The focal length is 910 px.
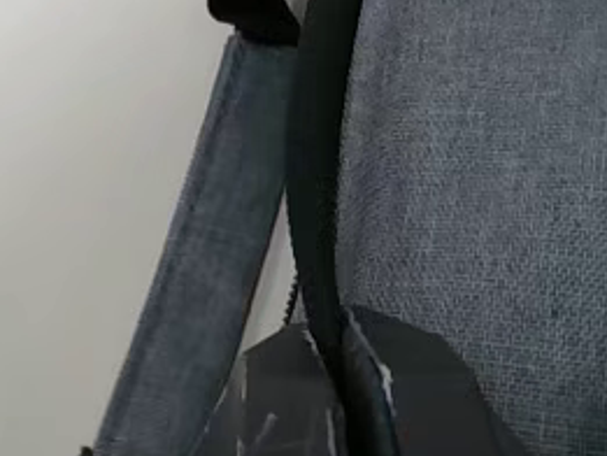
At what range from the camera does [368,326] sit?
0.291 ft

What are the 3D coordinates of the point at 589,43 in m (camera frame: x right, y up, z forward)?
(0.035, 0.022, 0.115)

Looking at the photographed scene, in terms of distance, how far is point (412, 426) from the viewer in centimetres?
7.0

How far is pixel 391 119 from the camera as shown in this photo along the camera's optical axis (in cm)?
11.7

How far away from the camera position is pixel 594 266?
3.97 inches

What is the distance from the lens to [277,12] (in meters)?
0.17

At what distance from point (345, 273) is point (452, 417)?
4.1cm

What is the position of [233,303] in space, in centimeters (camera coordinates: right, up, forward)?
(-1.1, -1.2, 14.9)

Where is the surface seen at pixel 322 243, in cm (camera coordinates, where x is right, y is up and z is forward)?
(0.2, -0.2, 10.2)

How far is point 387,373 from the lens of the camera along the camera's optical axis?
78 millimetres

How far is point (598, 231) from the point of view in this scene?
0.10 metres

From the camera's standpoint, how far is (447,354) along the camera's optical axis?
82 millimetres

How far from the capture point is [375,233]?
111mm
